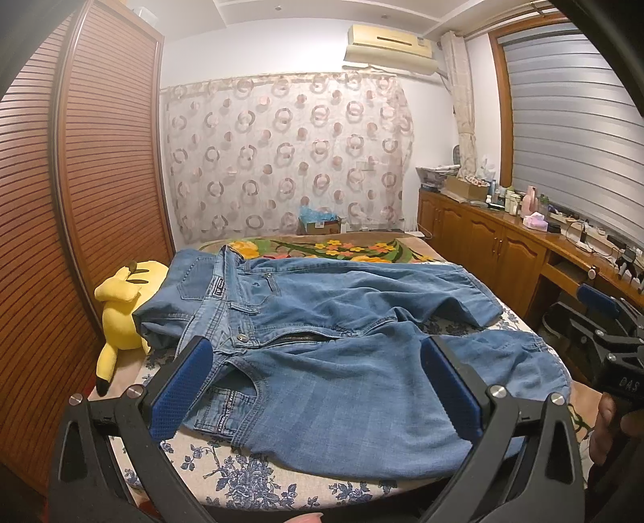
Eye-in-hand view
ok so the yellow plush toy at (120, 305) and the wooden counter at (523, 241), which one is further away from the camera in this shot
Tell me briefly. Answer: It's the wooden counter.
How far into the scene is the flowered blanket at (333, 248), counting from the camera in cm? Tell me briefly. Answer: I'd say 140.4 cm.
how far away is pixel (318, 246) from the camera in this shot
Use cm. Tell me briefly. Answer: Around 142.0 cm.
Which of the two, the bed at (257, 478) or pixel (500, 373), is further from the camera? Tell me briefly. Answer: I'd go with pixel (500, 373).
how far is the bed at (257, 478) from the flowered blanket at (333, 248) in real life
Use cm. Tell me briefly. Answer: ~128.8 cm
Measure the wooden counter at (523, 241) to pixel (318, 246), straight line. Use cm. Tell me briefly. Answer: About 121.8 cm.
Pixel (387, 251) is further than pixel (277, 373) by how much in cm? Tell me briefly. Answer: Pixel (387, 251) is farther by 107.8 cm.
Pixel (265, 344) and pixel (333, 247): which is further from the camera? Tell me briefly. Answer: Pixel (333, 247).
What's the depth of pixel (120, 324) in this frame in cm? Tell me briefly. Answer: Depth: 49.2 cm.
